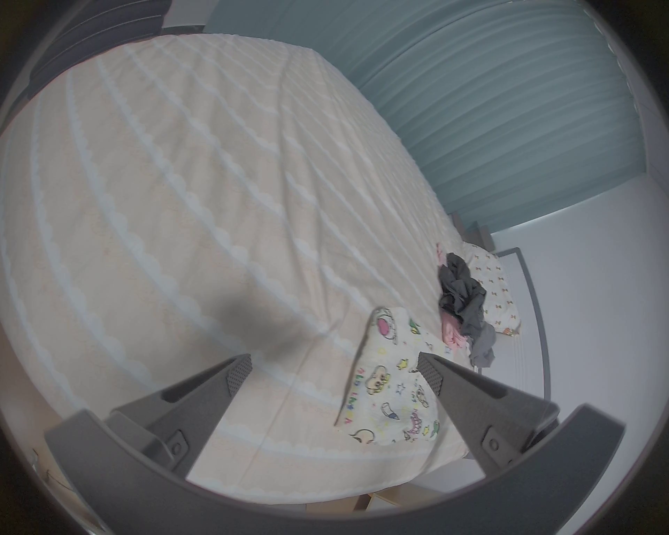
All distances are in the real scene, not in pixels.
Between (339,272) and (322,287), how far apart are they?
1.75 inches

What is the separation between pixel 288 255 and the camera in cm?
23.1

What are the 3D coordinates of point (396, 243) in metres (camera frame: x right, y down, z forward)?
(0.163, -0.063, 0.448)

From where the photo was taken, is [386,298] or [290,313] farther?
[386,298]

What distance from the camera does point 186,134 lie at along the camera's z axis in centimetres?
16.5

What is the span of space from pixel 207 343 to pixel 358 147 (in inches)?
22.41

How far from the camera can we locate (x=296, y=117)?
0.324 m

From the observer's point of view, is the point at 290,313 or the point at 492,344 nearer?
the point at 290,313

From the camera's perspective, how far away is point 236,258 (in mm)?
186

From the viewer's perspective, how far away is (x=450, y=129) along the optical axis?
0.929 metres

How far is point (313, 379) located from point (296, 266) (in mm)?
148

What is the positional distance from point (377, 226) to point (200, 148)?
36.3cm

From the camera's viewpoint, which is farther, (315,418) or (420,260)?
(420,260)

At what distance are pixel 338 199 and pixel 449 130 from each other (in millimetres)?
1308

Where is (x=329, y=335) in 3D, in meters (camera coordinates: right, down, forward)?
(-0.005, 0.094, 0.243)

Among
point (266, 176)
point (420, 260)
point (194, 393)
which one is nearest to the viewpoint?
point (194, 393)

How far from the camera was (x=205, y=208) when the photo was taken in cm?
17.2

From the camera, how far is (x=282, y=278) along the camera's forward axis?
21.8cm

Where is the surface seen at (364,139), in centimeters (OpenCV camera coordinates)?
(10.7, -43.6, 53.1)

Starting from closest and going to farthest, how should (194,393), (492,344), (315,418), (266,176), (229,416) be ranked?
(194,393) → (229,416) → (315,418) → (266,176) → (492,344)

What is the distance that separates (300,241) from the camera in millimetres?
251

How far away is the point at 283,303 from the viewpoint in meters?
0.211

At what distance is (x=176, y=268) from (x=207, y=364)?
0.096 m
